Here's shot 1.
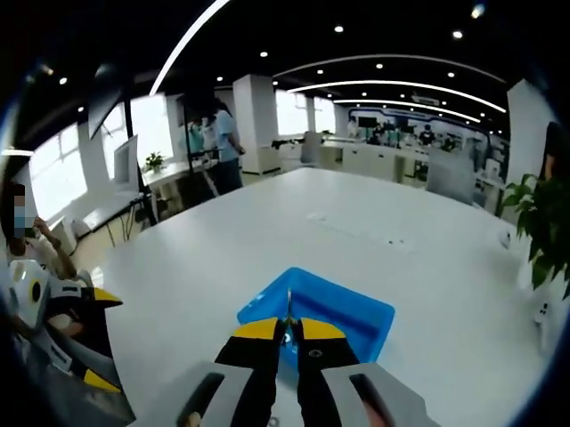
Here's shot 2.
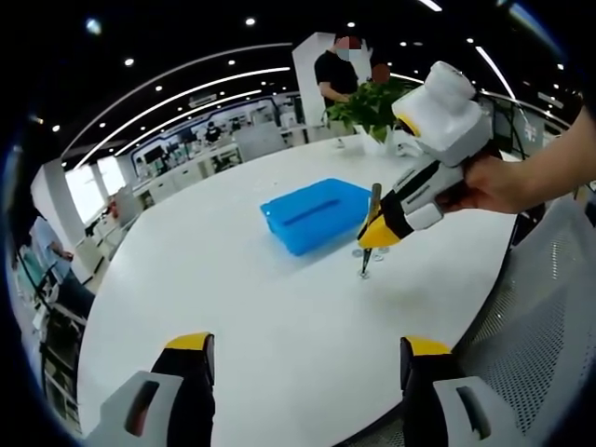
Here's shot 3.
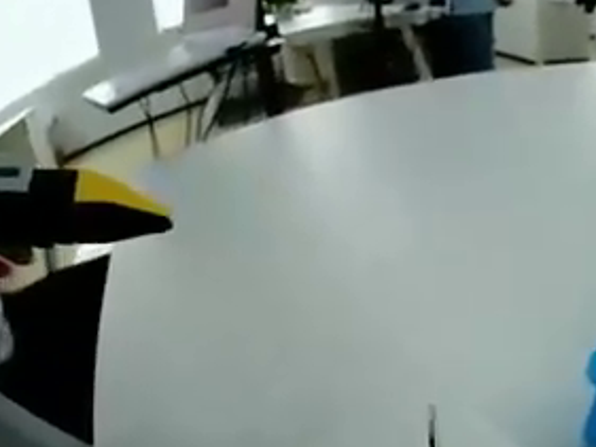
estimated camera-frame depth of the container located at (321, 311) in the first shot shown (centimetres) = 26
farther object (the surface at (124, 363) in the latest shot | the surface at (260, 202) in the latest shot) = surface at (260, 202) in the latest shot
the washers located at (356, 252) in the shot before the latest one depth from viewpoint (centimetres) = 28
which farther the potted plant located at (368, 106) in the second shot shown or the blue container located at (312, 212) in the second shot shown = potted plant
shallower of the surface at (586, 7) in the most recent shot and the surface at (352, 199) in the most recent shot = surface at (352, 199) in the most recent shot
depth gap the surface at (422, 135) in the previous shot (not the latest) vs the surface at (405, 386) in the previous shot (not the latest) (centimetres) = 5
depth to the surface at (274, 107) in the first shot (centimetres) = 354
